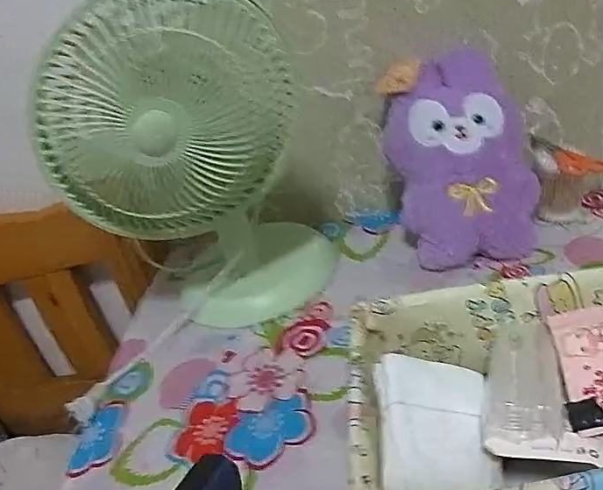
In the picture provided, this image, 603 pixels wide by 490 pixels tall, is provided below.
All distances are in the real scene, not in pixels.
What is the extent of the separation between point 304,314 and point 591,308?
27.9 centimetres

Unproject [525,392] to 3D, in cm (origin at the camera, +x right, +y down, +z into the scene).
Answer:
(11.8, 7.9, 26.2)

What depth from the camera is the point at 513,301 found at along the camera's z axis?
0.32 m

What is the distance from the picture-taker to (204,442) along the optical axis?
401 mm

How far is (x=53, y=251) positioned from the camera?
684 millimetres

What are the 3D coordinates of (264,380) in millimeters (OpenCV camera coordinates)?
(-34, 113, 446)

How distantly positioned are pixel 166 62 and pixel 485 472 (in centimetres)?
32.9

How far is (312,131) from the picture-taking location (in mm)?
614

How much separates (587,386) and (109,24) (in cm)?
39.0

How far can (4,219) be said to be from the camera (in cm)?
67.5

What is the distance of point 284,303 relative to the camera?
52.4 centimetres

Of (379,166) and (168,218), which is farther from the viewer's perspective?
(379,166)

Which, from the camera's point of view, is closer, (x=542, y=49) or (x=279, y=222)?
(x=542, y=49)

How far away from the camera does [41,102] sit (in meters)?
0.38

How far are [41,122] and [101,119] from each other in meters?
0.06

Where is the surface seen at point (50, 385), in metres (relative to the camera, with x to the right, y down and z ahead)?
(-0.444, 0.218, 0.836)

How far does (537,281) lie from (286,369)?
227mm

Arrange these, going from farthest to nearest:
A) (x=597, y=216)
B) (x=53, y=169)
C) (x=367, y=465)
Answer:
(x=597, y=216), (x=53, y=169), (x=367, y=465)

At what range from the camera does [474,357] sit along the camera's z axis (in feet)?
1.11

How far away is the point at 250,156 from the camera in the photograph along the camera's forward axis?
411 millimetres

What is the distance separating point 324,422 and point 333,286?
0.18 metres

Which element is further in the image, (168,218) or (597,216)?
(597,216)

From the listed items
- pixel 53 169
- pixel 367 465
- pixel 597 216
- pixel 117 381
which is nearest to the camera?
pixel 367 465
